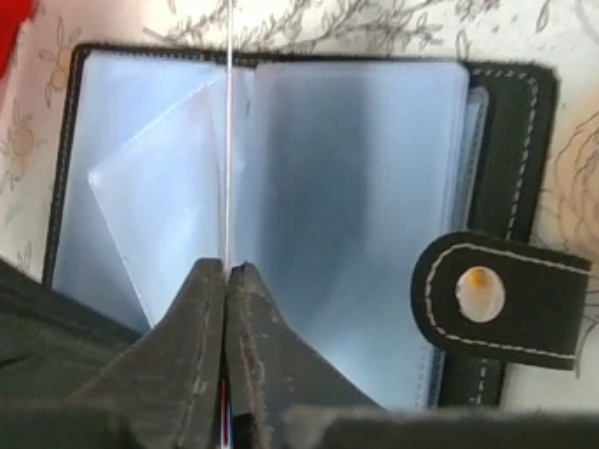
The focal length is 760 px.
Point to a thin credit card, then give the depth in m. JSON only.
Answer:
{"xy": [228, 112], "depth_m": 0.200}

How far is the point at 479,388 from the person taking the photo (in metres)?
0.167

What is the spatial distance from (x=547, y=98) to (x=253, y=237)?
0.078 m

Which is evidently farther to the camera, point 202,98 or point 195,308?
point 202,98

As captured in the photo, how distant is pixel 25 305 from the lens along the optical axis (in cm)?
19.7

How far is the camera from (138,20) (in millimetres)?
243

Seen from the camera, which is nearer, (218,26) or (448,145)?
(448,145)

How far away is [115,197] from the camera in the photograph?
8.71 inches

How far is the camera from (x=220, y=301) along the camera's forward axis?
11.7cm

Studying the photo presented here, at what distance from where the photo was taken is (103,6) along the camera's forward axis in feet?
0.833

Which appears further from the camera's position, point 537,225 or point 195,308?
point 537,225

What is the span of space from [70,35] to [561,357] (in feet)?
0.655

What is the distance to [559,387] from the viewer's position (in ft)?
0.536

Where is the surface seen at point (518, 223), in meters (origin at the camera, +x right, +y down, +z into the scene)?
(0.046, 0.000, 0.166)

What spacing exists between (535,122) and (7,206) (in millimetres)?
197

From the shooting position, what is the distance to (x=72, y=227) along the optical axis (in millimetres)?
241

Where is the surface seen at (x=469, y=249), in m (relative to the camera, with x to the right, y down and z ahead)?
(0.030, 0.004, 0.138)

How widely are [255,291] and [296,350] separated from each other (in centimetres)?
2.7
